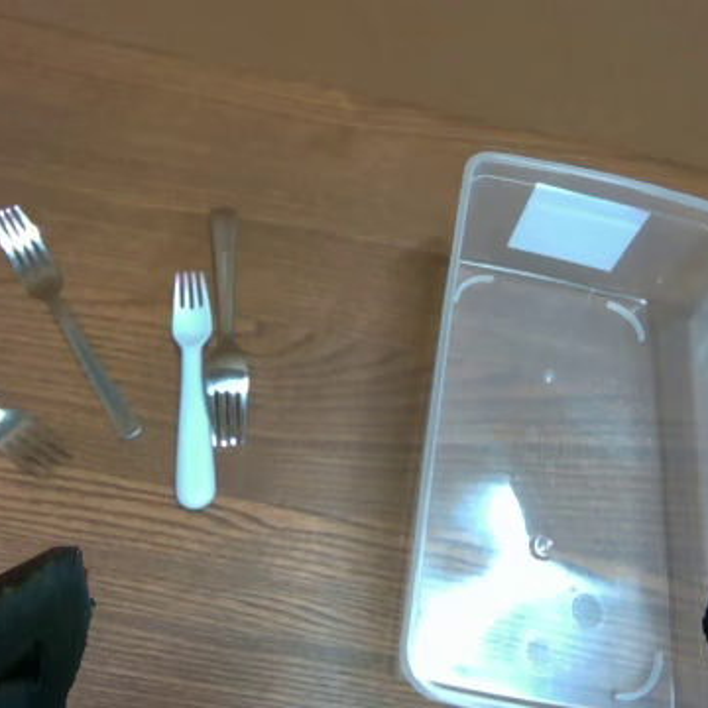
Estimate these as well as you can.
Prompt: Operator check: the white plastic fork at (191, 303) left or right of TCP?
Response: Left

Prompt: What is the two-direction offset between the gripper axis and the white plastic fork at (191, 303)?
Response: Left 14.0 centimeters / down 8.4 centimeters

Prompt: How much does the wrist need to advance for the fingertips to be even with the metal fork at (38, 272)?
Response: 33.2 centimeters

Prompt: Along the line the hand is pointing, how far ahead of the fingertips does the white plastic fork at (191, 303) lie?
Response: 32.6 centimeters

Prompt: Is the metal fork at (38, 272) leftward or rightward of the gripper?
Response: Left

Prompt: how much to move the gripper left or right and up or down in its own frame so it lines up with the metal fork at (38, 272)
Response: Left 24.2 centimeters / down 6.4 centimeters

